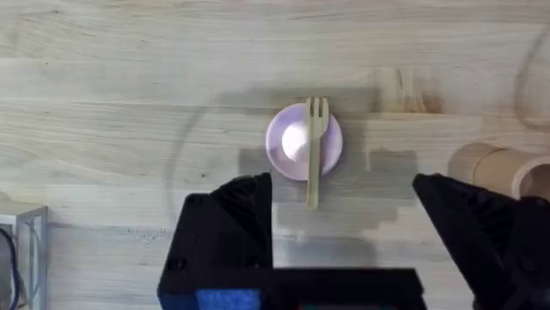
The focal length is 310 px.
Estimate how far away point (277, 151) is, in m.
0.329
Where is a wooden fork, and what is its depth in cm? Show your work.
Pixel: (314, 151)
Endpoints: (317, 96), (317, 205)
Span in pixels = 205 - 96 = 109 px
Actual span ≈ 11.4 cm
Depth = focal length × actual span / span in pixels = 310 × 11.4 / 109 = 32.4 cm
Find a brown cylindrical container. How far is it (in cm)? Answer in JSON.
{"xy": [501, 169], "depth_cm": 29.3}
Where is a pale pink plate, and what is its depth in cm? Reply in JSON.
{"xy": [296, 142], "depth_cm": 33.1}
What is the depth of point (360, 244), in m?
0.343
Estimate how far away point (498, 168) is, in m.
0.299
